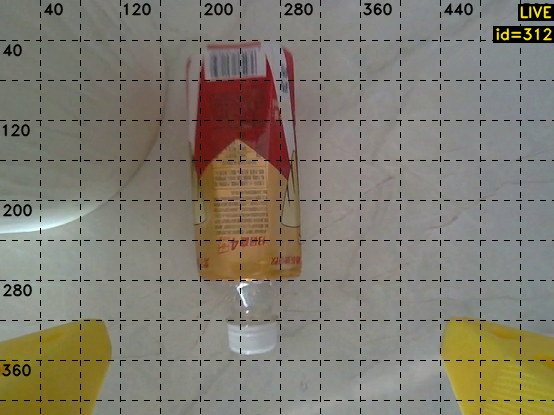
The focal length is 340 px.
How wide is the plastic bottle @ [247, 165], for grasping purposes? 2.4 inches.
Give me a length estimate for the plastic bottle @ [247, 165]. 7.0 inches.
